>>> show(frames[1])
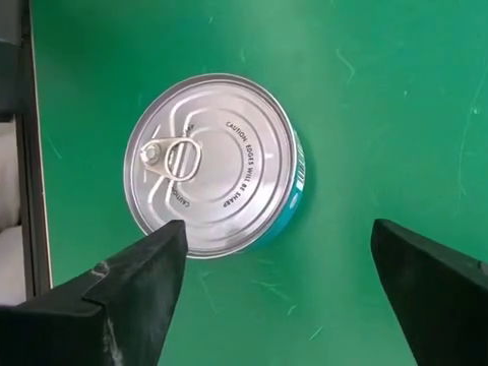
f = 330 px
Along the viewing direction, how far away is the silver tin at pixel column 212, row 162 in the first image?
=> 0.158 m
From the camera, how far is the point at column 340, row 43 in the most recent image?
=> 0.175 m
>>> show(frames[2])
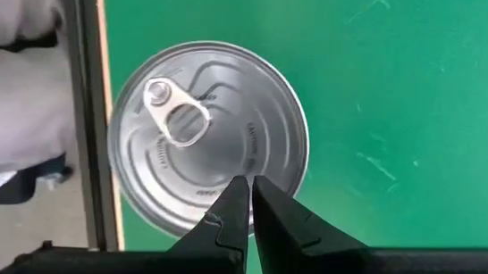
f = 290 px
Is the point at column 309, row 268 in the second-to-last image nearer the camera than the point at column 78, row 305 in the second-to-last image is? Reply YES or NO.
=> NO
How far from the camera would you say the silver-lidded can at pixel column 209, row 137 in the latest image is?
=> 0.133 m
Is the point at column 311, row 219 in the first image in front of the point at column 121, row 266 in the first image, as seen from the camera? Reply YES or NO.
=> NO
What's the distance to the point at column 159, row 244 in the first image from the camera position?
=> 0.085 m
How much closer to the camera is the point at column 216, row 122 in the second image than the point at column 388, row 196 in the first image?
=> 0.024 m
